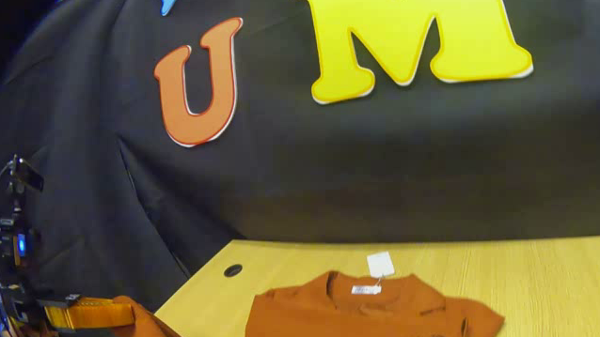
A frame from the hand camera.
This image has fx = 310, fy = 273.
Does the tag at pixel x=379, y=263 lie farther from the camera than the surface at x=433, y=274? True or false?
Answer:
True
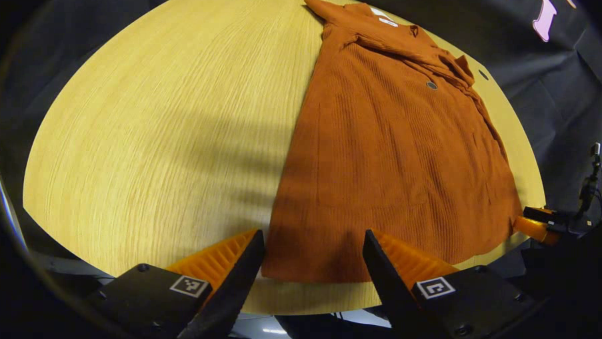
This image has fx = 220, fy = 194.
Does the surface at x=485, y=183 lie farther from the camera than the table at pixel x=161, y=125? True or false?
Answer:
True
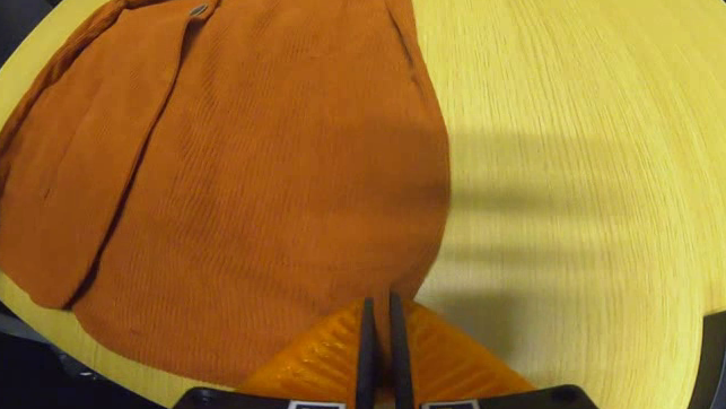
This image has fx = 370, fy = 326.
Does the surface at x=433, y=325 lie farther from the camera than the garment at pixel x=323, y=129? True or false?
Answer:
False
